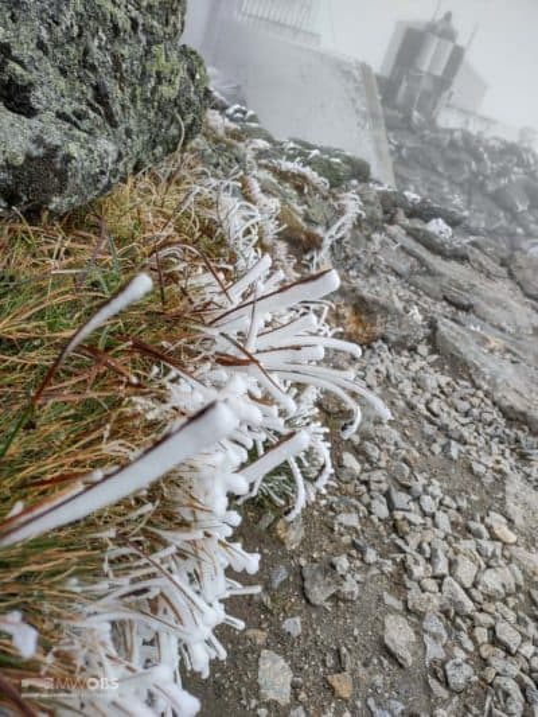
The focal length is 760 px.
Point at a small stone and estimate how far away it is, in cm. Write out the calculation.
Location: (275, 678)
Edge pixels: (266, 650), (281, 705)
Size in pixels = √((281 - 266)² + (705 - 650)²) = 57 px
Actual size ≈ 4.0 cm
Depth = focal length × actual size / size in pixels = 760 × 4.0 / 57 = 53.3 cm
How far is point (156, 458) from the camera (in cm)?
36.6
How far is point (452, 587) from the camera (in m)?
0.641
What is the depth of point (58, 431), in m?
0.454
